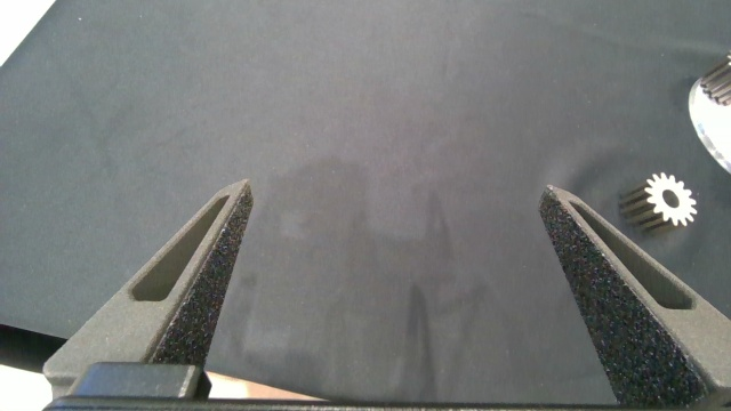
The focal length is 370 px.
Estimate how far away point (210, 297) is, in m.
0.090
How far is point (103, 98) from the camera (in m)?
0.237
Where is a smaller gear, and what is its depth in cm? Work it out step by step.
Pixel: (656, 206)
Edge pixels: (644, 184), (671, 226)
Size in the image = √((671 − 644)² + (226 − 184)²) = 50 px
Real size ≈ 3.5 cm
Distance = focal length × real size / size in the image = 370 × 3.5 / 50 = 25.9 cm
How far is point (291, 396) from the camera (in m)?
0.200
